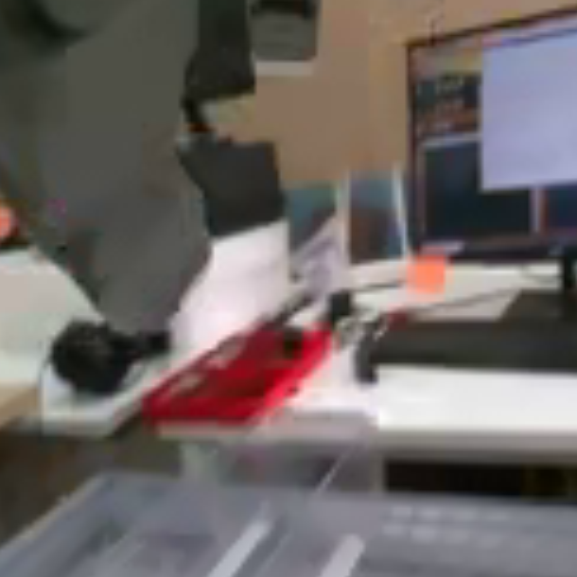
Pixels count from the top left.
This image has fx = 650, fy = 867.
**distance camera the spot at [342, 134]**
~299.2 cm

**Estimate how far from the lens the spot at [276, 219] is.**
~152.0 cm

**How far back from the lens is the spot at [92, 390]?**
~114.9 cm

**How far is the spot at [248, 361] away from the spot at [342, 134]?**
~203.7 cm

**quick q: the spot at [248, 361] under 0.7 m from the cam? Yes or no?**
no

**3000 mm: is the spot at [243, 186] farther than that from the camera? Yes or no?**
no

